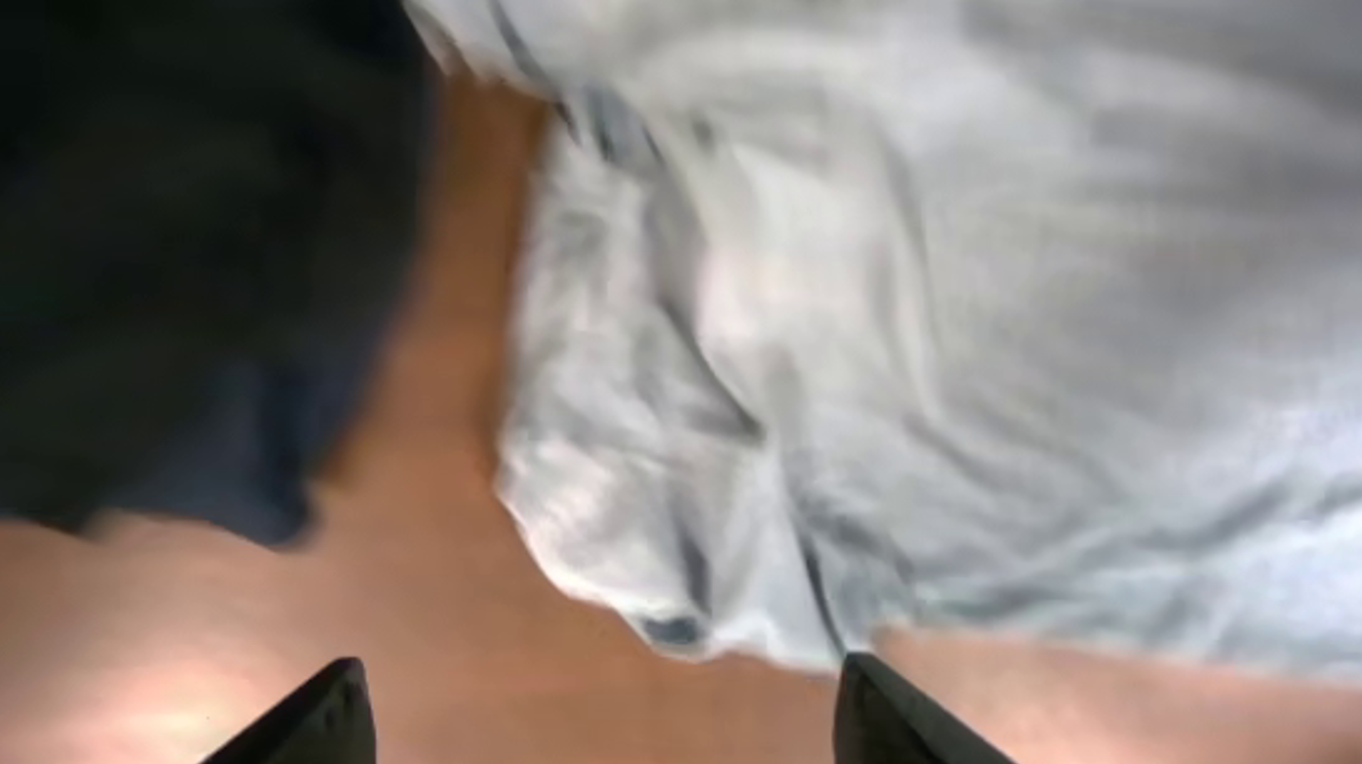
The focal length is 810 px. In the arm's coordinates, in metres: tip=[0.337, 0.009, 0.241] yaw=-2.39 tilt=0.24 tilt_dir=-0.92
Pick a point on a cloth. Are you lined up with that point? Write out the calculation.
Cloth: at (959, 334)
Spot straight below the gripper: (593, 358)
Offset right in the picture ≈ 0.158 m
Offset up in the picture ≈ 0.011 m
Picture right, in the arm's axes = (cos(yaw), sin(yaw)) = (cos(-2.39), sin(-2.39)) = (-0.731, -0.683)
Picture up, in the arm's axes = (-sin(yaw), cos(yaw)) = (0.683, -0.731)
Move = offset right × picture right + offset up × picture up = 0.158 × (-0.731, -0.683) + 0.011 × (0.683, -0.731) = (-0.108, -0.116) m
New position = tip + move = (0.337, 0.009) + (-0.108, -0.116) = (0.229, -0.107) m
Distance to move = √((-0.108)² + (-0.116)²) = 0.158 m
Lined up (within 0.02 m)? 0.158 ≥ 0.02, so no
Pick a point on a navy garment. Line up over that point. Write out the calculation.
Navy garment: at (118, 135)
Spot straight below the gripper: (593, 358)
Offset right in the picture ≈ -0.147 m
Offset up in the picture ≈ 0.081 m
Picture right, in the arm's axes = (cos(yaw), sin(yaw)) = (cos(-2.39), sin(-2.39)) = (-0.731, -0.683)
Picture up, in the arm's axes = (-sin(yaw), cos(yaw)) = (0.683, -0.731)
Move = offset right × picture right + offset up × picture up = -0.147 × (-0.731, -0.683) + 0.081 × (0.683, -0.731) = (0.163, 0.041) m
New position = tip + move = (0.337, 0.009) + (0.163, 0.041) = (0.500, 0.050) m
Distance to move = √(0.163² + 0.041²) = 0.168 m
Lined up already (within 0.02 m)? 0.168 ≥ 0.02, so no
